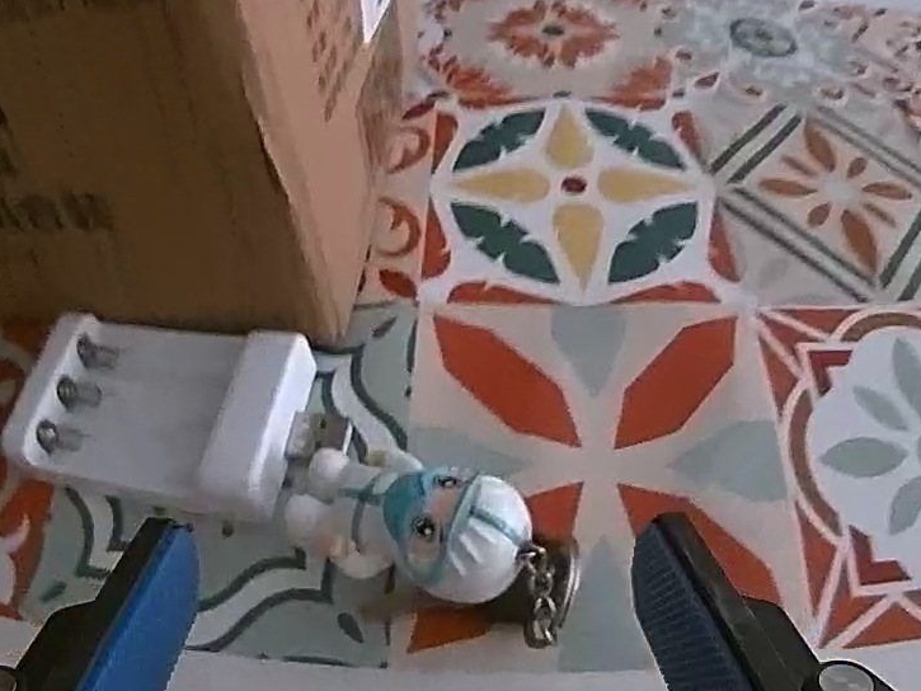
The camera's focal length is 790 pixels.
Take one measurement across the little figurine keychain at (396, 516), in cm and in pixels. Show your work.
Physical span ≈ 6.3 cm
Edge pixels: (299, 480), (576, 585)
Span in the image = √((576 - 299)² + (585 - 480)²) = 296 px
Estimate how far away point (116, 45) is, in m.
0.13
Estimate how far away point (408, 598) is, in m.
0.16
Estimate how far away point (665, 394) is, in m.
0.19
